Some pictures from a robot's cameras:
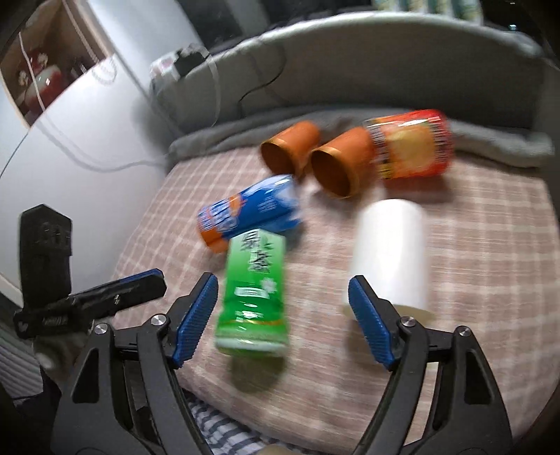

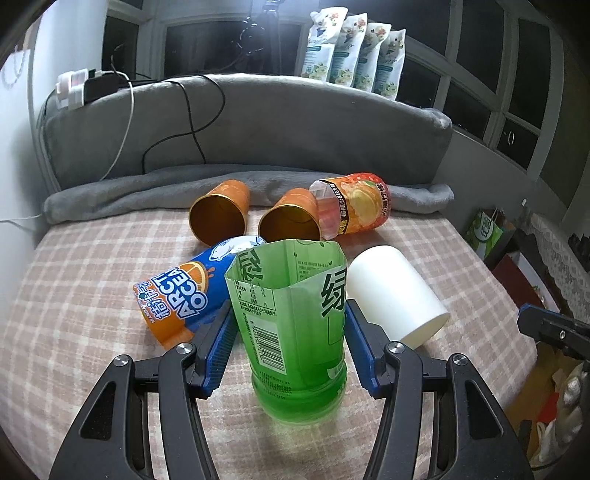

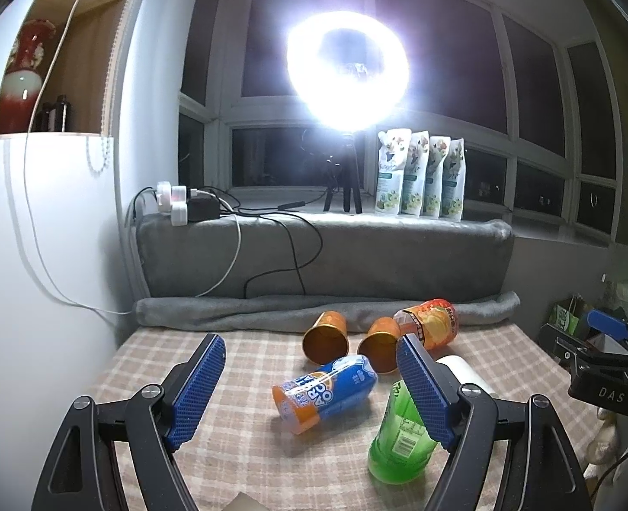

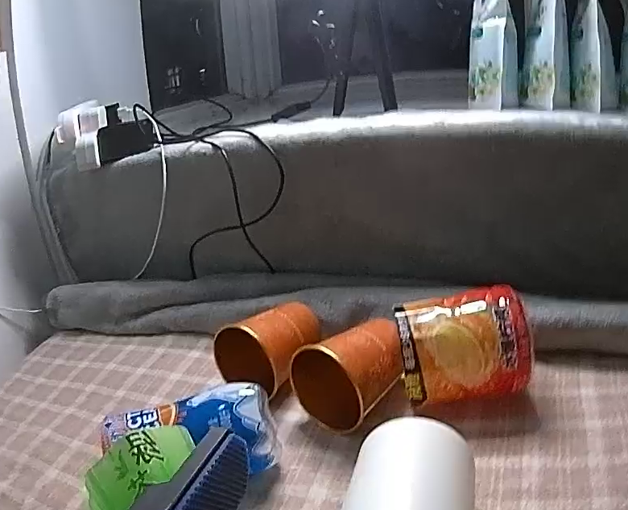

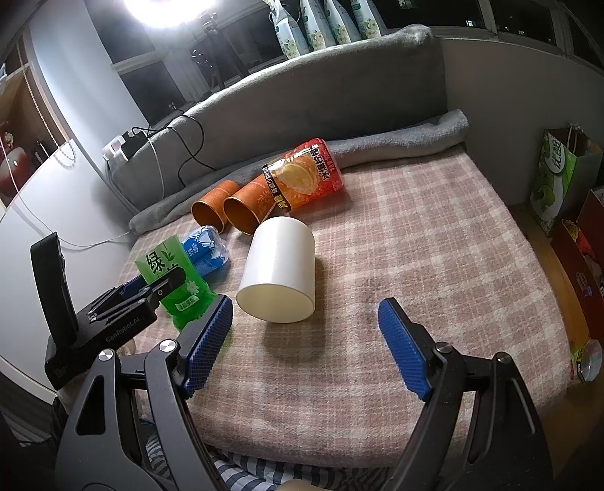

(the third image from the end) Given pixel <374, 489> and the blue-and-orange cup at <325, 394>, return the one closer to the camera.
Pixel <374, 489>, it seems.
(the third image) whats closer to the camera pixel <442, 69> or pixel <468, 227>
I'd say pixel <468, 227>.
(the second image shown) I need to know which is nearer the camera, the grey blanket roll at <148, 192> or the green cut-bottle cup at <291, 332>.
The green cut-bottle cup is nearer the lens.
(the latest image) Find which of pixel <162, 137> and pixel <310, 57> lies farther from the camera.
Pixel <162, 137> is further away.
